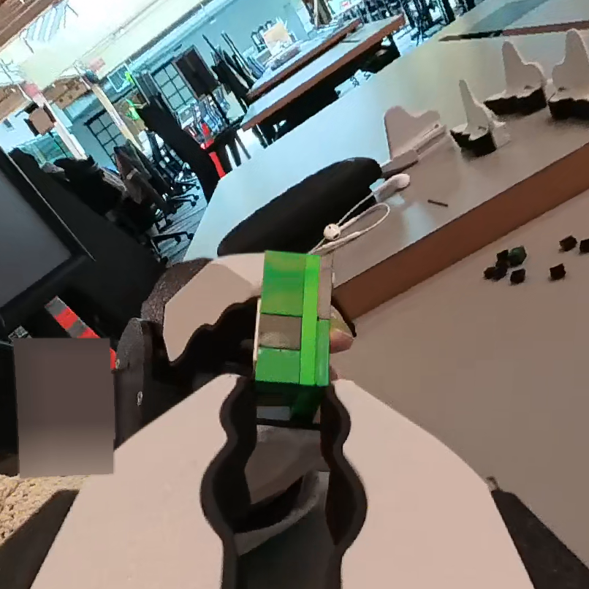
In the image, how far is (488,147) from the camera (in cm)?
55.3

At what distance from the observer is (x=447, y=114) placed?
78.1cm

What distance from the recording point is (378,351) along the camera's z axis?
0.415 metres

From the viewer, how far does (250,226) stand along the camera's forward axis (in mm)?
646

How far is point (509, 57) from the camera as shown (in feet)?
1.983
